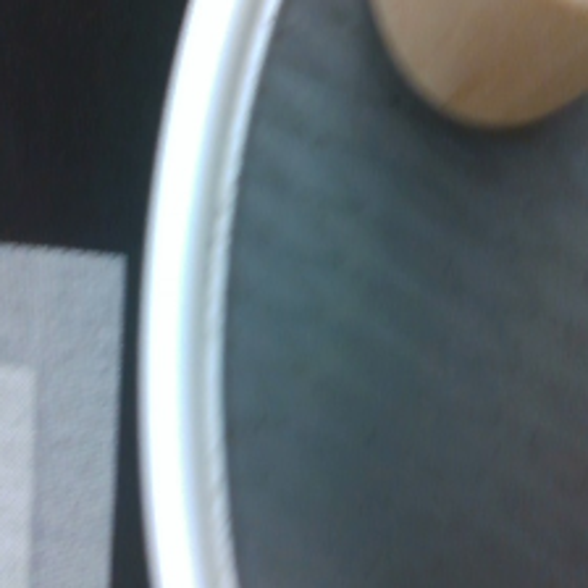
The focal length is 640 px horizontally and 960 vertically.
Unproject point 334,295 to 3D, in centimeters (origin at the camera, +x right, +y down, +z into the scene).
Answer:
(0.7, 0.0, 15.4)

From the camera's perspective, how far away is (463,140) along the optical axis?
0.153m

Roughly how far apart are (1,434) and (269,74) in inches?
9.91

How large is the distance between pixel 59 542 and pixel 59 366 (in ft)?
0.197

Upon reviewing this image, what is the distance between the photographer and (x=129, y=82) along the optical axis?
1.114 ft

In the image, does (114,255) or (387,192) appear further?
(114,255)

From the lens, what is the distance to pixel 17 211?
34.1 centimetres

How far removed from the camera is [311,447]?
155 mm

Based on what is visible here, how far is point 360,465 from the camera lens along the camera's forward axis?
15.4cm

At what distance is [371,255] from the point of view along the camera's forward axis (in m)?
0.154

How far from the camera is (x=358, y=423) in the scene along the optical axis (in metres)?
0.154

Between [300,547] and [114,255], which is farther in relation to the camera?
[114,255]

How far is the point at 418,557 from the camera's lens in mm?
154

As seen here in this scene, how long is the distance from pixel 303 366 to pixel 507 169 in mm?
57

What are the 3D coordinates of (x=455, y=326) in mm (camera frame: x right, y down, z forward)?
(36, 5, 153)

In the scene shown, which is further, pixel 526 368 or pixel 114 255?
pixel 114 255

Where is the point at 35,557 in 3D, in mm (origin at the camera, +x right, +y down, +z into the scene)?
(-138, 90, 336)

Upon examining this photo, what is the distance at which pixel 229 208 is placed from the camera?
6.03 inches

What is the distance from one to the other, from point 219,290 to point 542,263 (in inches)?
3.00

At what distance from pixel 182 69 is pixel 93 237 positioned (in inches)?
8.22

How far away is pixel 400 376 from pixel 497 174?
0.039m
